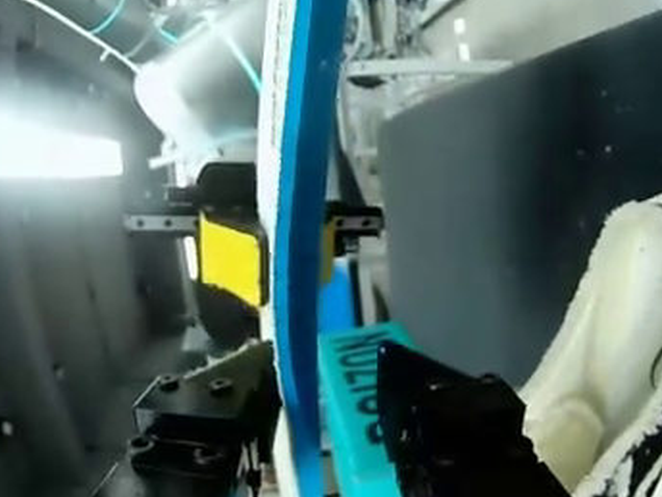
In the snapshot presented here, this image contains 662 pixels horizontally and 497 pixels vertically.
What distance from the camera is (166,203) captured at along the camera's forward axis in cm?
19.7

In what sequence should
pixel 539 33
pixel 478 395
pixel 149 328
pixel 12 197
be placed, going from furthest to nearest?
pixel 149 328 > pixel 12 197 > pixel 539 33 > pixel 478 395

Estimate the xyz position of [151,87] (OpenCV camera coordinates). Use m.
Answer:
(-0.171, -0.148, 0.335)

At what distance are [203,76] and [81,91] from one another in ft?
13.647

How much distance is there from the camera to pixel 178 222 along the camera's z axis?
0.635 ft

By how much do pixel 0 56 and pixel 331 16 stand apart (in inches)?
132.20

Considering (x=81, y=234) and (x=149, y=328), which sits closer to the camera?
(x=81, y=234)

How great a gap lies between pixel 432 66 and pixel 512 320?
120.4cm

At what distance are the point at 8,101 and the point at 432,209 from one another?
10.617ft

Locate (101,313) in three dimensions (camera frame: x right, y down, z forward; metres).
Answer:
(-2.564, 0.785, 4.014)

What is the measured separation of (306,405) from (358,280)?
4.477 ft

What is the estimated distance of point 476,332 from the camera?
1.376ft

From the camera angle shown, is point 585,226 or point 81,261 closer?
point 585,226

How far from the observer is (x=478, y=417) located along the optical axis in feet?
0.250

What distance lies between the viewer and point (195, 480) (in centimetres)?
6.6

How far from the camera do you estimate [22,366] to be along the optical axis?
243.7cm

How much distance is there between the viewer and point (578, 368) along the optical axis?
178mm

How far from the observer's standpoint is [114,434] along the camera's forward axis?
3396 mm

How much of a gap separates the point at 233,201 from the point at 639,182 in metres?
0.225

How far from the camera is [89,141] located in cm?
257.6

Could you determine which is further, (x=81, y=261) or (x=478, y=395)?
(x=81, y=261)

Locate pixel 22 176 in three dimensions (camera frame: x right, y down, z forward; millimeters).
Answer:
(-1668, -338, 1704)

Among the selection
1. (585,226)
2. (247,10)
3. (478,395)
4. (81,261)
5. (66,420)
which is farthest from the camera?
(81,261)
